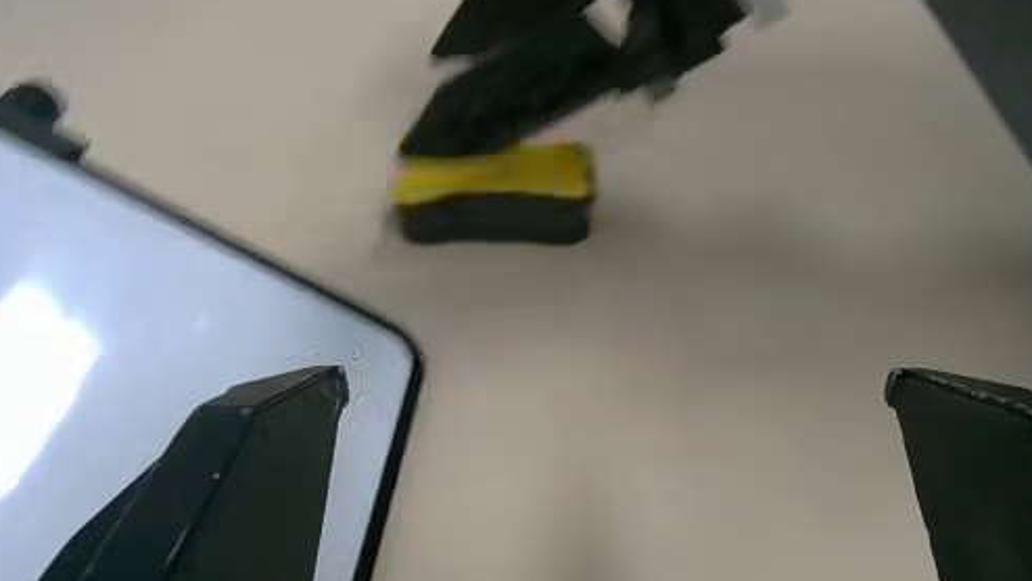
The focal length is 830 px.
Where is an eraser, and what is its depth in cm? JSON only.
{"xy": [494, 191], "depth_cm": 27.7}
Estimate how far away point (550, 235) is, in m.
0.281
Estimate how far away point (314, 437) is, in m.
0.092
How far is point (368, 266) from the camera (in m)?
0.272
